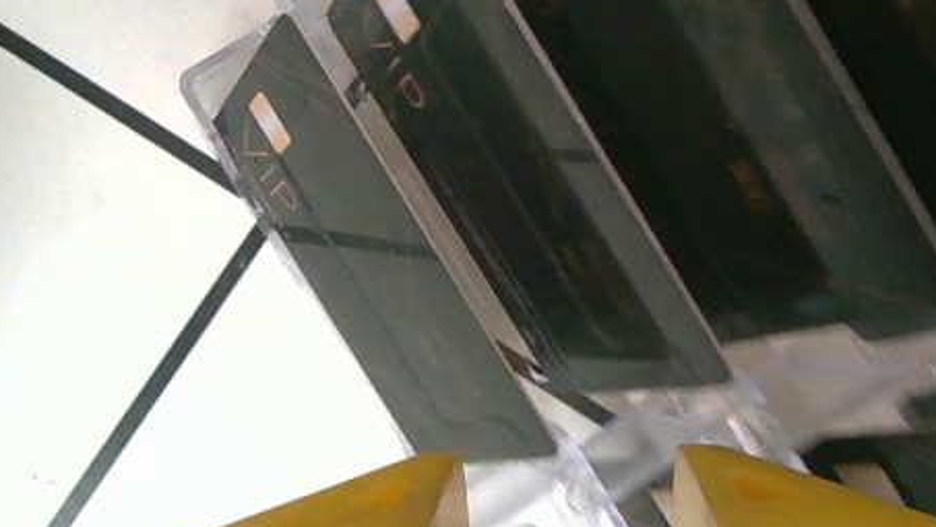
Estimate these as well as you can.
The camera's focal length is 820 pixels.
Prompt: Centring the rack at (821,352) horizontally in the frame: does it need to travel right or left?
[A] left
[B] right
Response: [A] left

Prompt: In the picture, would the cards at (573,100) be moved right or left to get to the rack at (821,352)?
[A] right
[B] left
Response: [A] right

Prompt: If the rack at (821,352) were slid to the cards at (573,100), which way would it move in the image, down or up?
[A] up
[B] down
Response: [A] up

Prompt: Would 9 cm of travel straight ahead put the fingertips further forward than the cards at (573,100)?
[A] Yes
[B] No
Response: [A] Yes

